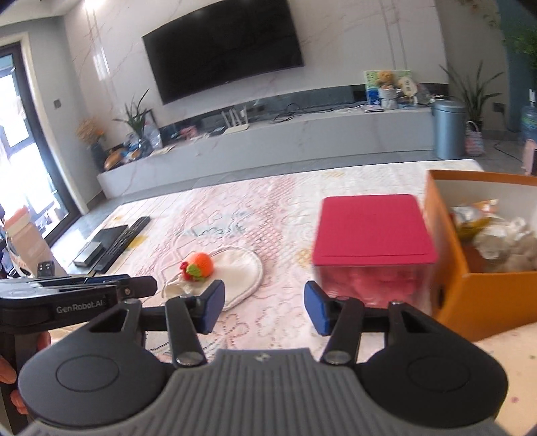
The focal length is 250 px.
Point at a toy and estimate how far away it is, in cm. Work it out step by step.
Location: (198, 265)
Edges: (192, 253), (201, 280)
Apparent size = √((201 - 192)² + (280 - 253)²) = 28 px
Real size ≈ 4.6 cm
Depth = focal length · real size / apparent size = 250 · 4.6 / 28 = 41.1 cm
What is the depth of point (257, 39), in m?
1.422
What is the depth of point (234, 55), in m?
1.521
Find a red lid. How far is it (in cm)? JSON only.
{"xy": [362, 230], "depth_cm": 23.3}
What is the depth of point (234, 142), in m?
1.791
